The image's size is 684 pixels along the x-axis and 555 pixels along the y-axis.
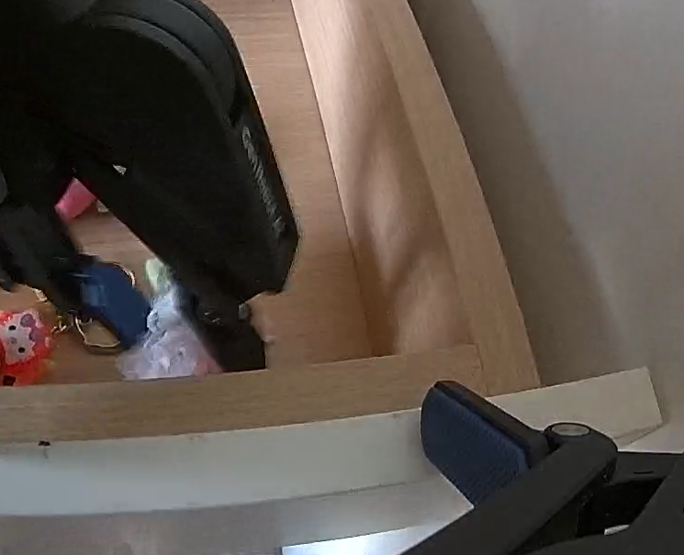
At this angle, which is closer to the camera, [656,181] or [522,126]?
[656,181]

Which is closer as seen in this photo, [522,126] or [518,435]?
[518,435]

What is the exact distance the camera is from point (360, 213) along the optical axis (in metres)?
0.279

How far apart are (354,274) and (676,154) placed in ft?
0.498

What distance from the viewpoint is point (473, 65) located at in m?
0.275

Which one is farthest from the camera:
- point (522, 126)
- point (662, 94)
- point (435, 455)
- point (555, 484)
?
point (522, 126)

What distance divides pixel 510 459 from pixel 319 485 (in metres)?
0.056

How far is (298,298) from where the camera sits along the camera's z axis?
0.282m

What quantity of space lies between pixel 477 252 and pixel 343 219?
4.17 inches

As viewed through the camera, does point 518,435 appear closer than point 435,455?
Yes

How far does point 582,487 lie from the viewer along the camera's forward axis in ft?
0.266

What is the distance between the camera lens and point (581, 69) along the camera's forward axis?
0.207 metres

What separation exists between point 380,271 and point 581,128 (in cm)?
9.3

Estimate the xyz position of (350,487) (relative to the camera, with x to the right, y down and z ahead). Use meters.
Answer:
(0.003, 0.046, 0.146)

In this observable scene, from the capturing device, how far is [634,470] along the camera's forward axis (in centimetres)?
8.9

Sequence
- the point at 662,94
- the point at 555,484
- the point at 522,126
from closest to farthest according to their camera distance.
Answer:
1. the point at 555,484
2. the point at 662,94
3. the point at 522,126

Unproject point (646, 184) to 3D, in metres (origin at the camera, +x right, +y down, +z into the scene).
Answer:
(0.090, -0.025, 0.186)

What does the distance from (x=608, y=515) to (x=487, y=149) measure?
0.208m

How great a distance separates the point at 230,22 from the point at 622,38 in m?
0.230

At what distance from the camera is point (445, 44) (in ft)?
0.971

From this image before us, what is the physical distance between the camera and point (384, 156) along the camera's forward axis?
245 millimetres

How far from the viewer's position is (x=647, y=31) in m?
0.172

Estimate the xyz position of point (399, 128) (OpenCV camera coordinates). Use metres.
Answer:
(0.020, -0.049, 0.227)
